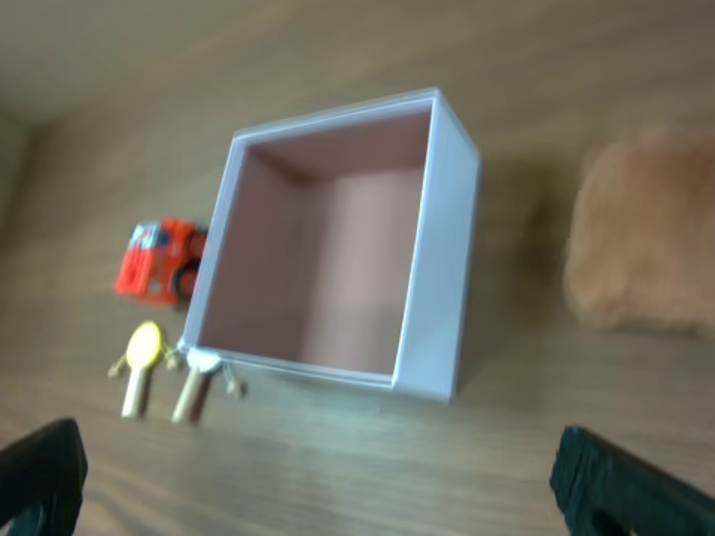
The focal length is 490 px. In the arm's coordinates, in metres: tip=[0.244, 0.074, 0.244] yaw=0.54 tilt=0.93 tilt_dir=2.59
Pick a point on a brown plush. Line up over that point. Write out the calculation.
Brown plush: at (657, 273)
Where the gripper would land: (545, 449)
Offset right in the image ≈ 0.075 m
Offset up in the image ≈ 0.084 m
Image right, in the arm's axes = (cos(yaw), sin(yaw)) = (cos(0.54), sin(0.54)) = (0.858, 0.514)
Image up, in the arm's axes = (-sin(yaw), cos(yaw)) = (-0.514, 0.858)
Move = offset right × image right + offset up × image up = 0.075 × (0.858, 0.514) + 0.084 × (-0.514, 0.858) = (0.021, 0.111) m
New position = tip + move = (0.244, 0.074) + (0.021, 0.111) = (0.265, 0.185) m
Distance to move = √(0.021² + 0.111²) = 0.113 m
Lined up before the move (within 0.02 m)? 0.113 ≥ 0.02, so no
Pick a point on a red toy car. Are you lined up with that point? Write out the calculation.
Red toy car: at (169, 240)
Where the gripper would land: (545, 449)
Offset right in the image ≈ -0.331 m
Offset up in the image ≈ 0.202 m
Image right, in the arm's axes = (cos(yaw), sin(yaw)) = (cos(0.54), sin(0.54)) = (0.858, 0.514)
Image up, in the arm's axes = (-sin(yaw), cos(yaw)) = (-0.514, 0.858)
Move = offset right × image right + offset up × image up = -0.331 × (0.858, 0.514) + 0.202 × (-0.514, 0.858) = (-0.388, 0.003) m
New position = tip + move = (0.244, 0.074) + (-0.388, 0.003) = (-0.144, 0.077) m
Distance to move = √((-0.388)² + 0.003²) = 0.388 m
Lined up (within 0.02 m)? 0.388 ≥ 0.02, so no
